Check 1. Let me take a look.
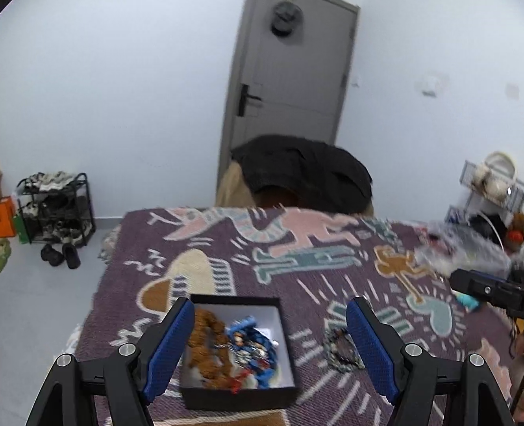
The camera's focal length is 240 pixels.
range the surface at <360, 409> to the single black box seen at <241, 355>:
15 cm
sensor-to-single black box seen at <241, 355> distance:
21 cm
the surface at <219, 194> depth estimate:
78 cm
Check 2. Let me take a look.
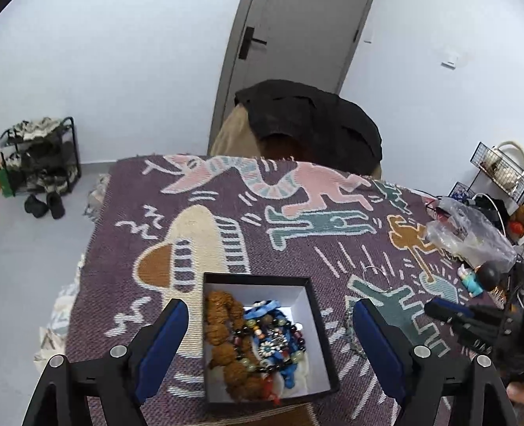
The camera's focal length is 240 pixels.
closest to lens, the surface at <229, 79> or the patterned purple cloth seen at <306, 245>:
the patterned purple cloth seen at <306, 245>
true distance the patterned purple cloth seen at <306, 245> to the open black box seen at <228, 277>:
17 cm
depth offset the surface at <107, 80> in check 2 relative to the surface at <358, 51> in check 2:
-23 cm
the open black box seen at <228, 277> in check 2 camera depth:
21 cm
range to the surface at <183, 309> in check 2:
10 cm
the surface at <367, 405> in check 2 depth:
17 cm
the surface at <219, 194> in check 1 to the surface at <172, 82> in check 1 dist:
110 cm
